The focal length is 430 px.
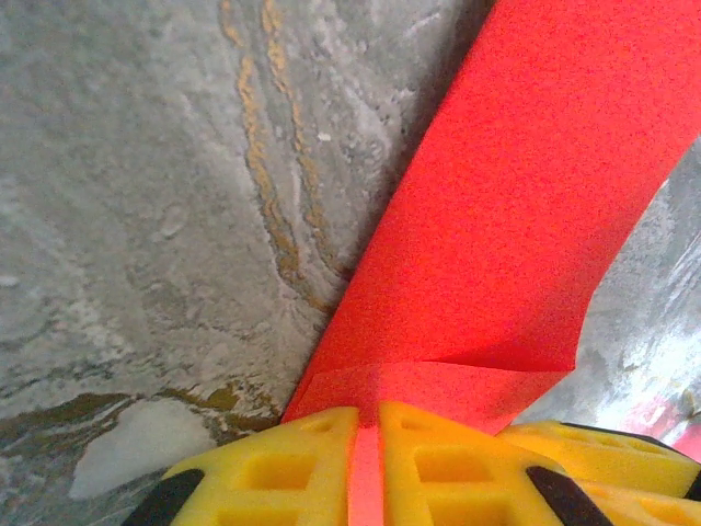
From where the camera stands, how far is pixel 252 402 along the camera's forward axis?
73mm

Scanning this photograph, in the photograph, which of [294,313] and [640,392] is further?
[640,392]

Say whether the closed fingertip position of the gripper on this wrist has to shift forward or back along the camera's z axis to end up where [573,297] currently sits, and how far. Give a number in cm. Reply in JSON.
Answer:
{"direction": "forward", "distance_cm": 3.2}

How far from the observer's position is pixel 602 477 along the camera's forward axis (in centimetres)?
12.5

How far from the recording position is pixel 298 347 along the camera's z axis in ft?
0.239

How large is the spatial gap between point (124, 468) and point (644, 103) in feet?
0.401

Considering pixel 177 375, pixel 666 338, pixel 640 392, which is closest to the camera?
pixel 177 375

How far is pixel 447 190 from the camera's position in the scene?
7.3 centimetres

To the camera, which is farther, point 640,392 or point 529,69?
point 640,392

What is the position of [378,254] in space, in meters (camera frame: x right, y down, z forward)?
(0.004, -0.001, 0.071)

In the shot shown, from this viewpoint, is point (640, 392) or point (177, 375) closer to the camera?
point (177, 375)

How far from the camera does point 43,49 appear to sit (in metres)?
0.037

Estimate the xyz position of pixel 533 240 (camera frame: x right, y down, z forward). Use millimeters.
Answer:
(40, -5, 97)

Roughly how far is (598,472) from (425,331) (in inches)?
3.22

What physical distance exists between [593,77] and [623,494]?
8.9cm

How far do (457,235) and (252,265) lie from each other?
0.039 meters

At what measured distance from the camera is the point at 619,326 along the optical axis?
164mm

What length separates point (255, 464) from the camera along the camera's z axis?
0.226 feet

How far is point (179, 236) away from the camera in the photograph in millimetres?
52

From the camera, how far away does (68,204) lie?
44 mm

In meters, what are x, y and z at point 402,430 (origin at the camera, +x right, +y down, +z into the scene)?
(0.008, 0.029, 0.075)

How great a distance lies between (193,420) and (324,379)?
2.3cm

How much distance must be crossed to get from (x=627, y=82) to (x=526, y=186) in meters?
0.030

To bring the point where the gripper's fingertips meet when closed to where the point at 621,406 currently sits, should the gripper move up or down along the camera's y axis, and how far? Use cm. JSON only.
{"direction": "down", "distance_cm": 4.3}

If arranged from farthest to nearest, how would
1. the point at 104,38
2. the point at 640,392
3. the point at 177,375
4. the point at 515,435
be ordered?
the point at 640,392
the point at 515,435
the point at 177,375
the point at 104,38

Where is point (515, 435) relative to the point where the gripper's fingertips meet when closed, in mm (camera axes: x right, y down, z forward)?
(48, 18, 39)

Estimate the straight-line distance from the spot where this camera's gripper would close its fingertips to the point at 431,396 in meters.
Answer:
0.022
